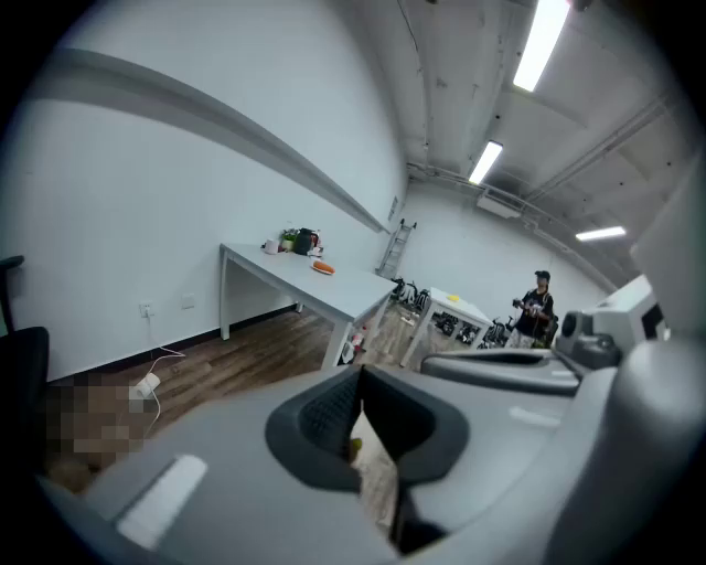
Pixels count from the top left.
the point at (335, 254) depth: 229.2 cm
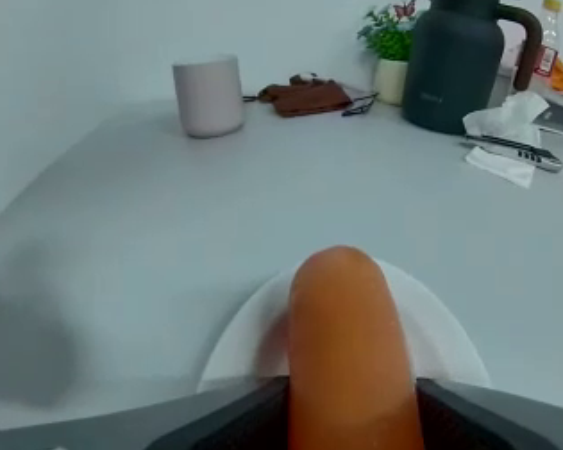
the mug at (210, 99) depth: 32.1 cm
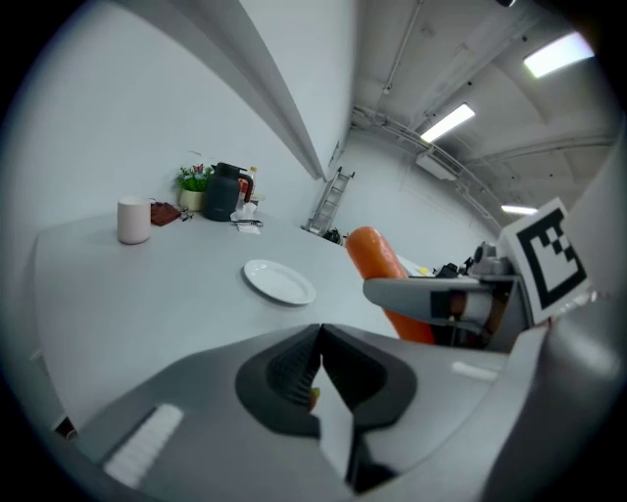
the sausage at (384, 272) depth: 13.1 cm
